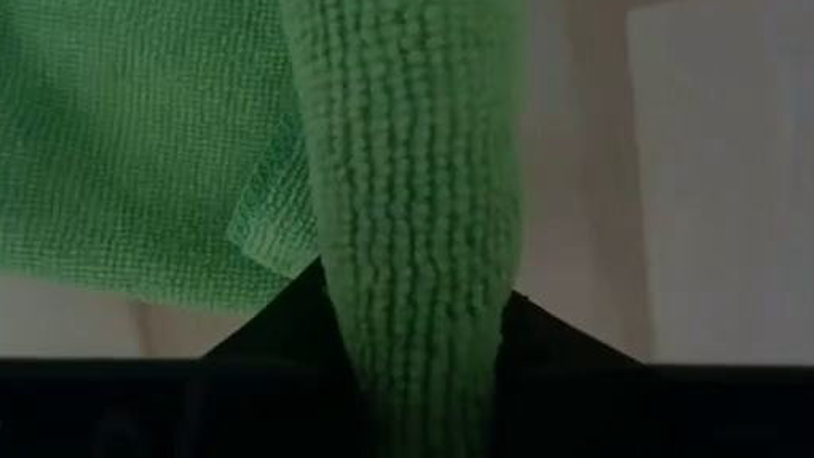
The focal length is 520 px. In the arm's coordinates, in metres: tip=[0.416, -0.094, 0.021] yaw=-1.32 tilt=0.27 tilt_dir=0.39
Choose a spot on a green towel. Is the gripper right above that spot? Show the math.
Green towel: pixel (409, 251)
Spot straight below the gripper: (395, 266)
Gap right in the image ≈ 0.000 m
Gap up in the image ≈ 0.013 m
Image right, in the arm's axes = (cos(yaw), sin(yaw)) = (cos(-1.32), sin(-1.32)) = (0.248, -0.969)
Image up, in the arm's axes = (-sin(yaw), cos(yaw)) = (0.969, 0.248)
Move = gap right × image right + gap up × image up = 0.000 × (0.248, -0.969) + 0.013 × (0.969, 0.248) = (0.013, 0.003) m
Target = tip + move = (0.416, -0.094) + (0.013, 0.003) = (0.429, -0.091) m
Length of the move = √(0.013² + 0.003²) = 0.013 m
Lined up (within 0.02 m)? 0.013 < 0.02, so yes
